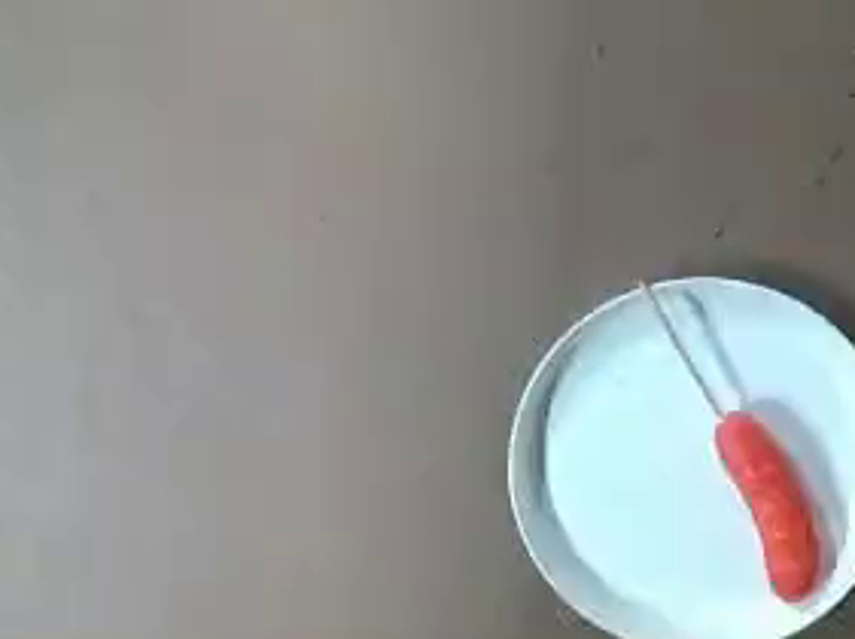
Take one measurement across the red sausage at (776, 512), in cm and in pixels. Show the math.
Actual size ~ 9.2 cm
Edges: (738, 413), (808, 591)
Size in the image = sqrt((808 - 738)**2 + (591 - 413)**2) = 191 px
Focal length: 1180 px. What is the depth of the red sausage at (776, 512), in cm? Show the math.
Depth = focal length * actual size / size in the image = 1180 * 9.2 / 191 = 56.8 cm
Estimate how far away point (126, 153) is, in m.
0.574
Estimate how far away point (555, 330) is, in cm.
57.0
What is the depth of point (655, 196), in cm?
55.6
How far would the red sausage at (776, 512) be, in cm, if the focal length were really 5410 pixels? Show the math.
Depth = focal length * actual size / size in the image = 5410 * 9.2 / 191 = 260.6 cm
